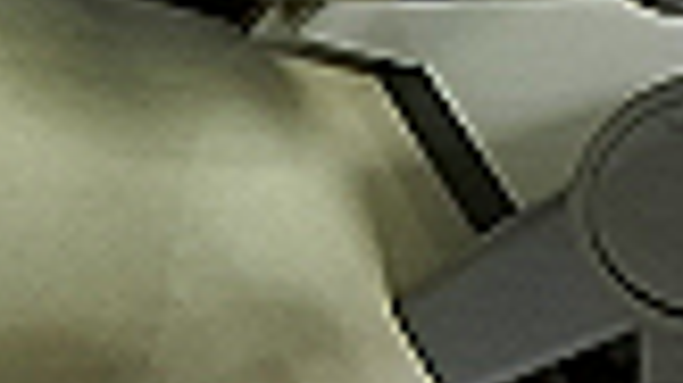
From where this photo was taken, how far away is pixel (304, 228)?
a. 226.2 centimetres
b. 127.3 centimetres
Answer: b
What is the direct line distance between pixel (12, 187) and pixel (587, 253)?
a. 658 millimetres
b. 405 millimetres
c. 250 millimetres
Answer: a
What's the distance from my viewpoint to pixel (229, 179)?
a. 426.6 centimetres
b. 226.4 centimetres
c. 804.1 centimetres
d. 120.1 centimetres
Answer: d
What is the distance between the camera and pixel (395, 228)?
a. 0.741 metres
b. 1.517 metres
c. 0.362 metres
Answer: b
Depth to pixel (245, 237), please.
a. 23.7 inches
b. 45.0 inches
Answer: b
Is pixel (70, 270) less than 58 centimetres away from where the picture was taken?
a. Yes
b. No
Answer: b
